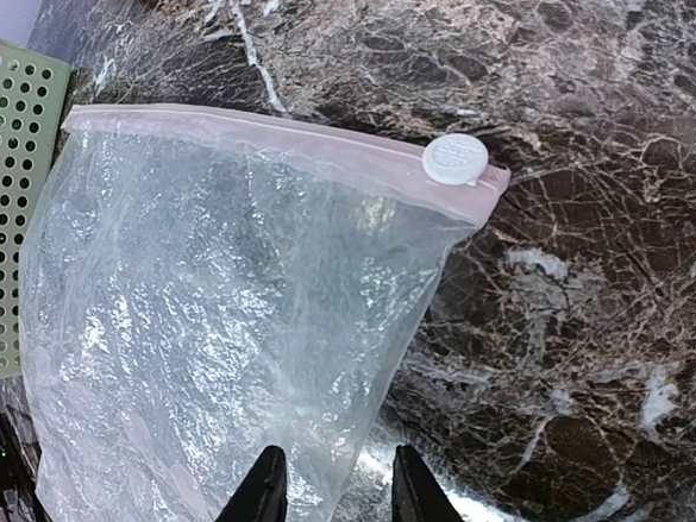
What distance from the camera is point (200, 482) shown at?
0.156 m

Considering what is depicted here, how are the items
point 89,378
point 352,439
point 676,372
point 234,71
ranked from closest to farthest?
point 676,372
point 352,439
point 234,71
point 89,378

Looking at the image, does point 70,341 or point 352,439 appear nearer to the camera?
point 352,439

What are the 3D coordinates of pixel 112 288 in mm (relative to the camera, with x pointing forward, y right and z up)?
(192, -125, -15)

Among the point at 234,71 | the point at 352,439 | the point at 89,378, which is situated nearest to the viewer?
the point at 352,439

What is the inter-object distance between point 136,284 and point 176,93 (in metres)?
0.095

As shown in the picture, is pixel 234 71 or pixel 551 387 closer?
pixel 551 387

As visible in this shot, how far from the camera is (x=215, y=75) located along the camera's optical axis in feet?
0.509

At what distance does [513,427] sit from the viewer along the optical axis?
9.3 centimetres

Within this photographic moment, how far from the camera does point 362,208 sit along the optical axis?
117 millimetres

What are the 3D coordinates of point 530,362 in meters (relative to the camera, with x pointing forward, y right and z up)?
(0.092, 0.045, -0.025)

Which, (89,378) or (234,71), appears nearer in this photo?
(234,71)

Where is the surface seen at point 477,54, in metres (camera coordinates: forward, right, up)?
(0.099, 0.036, 0.057)

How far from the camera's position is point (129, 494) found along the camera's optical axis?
186mm

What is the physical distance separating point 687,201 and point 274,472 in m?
0.113

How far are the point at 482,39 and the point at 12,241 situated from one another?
33.6cm

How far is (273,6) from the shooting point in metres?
0.139

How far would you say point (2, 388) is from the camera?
15.84 inches

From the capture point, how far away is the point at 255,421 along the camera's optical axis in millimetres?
138

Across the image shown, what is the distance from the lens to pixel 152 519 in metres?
0.178

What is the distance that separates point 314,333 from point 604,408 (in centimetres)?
8.6

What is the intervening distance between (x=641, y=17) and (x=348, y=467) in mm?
156

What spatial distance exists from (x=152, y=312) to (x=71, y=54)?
0.900 ft
